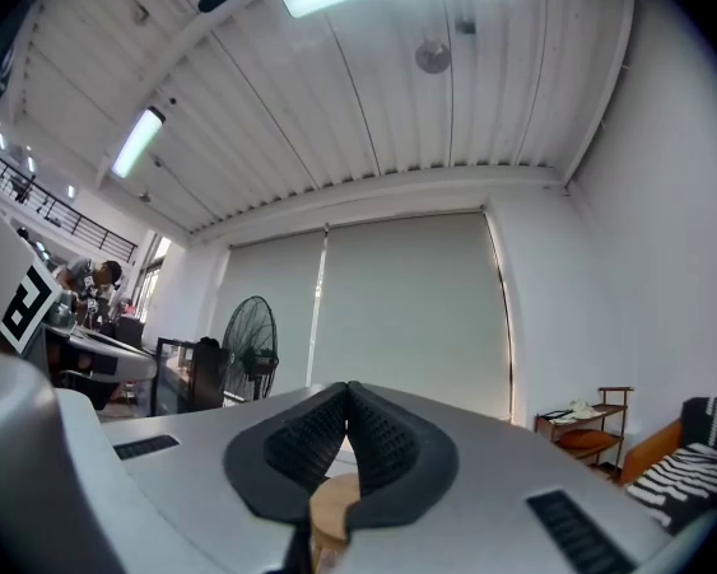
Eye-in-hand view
**From the viewpoint of this shot, is the point at 175,349 under 3 m away?
A: Yes
B: No**
A: Yes

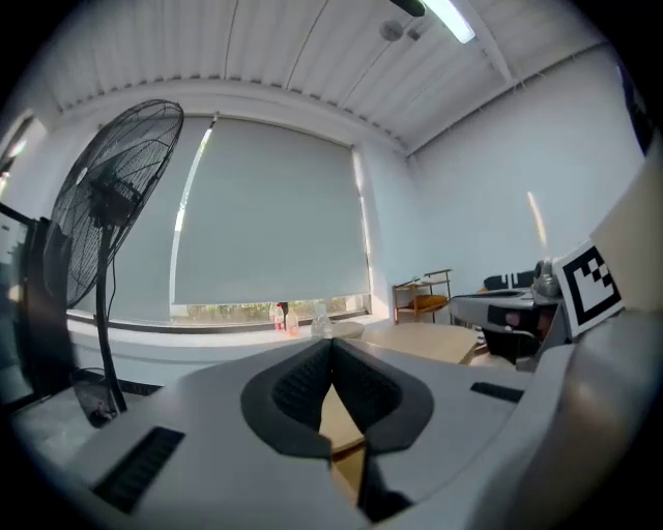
**From the viewpoint of this shot, is the point at 388,143 under 5.4 m away?
A: No
B: Yes**
B: Yes

